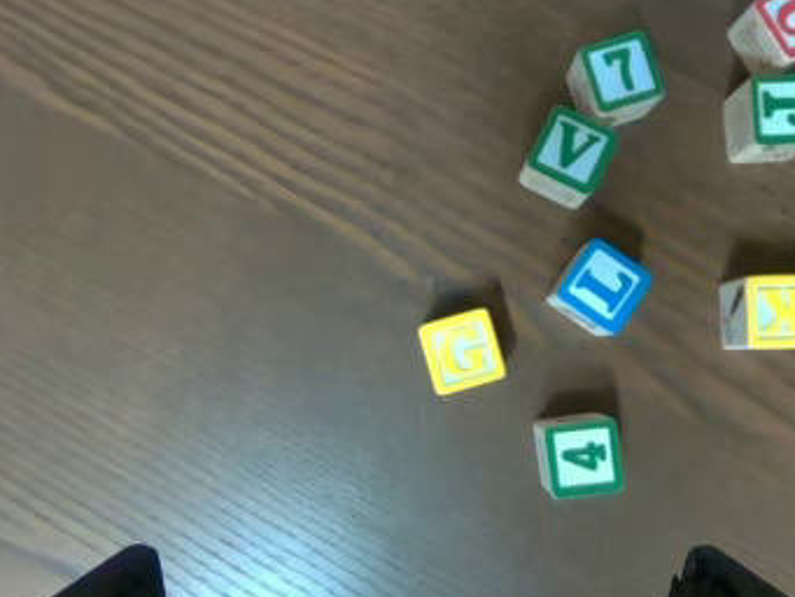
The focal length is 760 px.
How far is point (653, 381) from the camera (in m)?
0.343
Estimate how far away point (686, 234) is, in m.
0.346
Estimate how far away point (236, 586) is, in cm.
34.3
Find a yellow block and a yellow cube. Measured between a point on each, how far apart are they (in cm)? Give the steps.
Yellow block: at (462, 353), depth: about 31.5 cm
Yellow cube: at (768, 301), depth: about 31.4 cm
Gap in the image plane: about 12.9 cm
Depth gap = 31.5 - 31.4 = 0.1 cm
Total distance = sqrt(gap in the image plane^2 + depth gap^2) = sqrt(12.9^2 + 0.1^2) = 12.9 cm
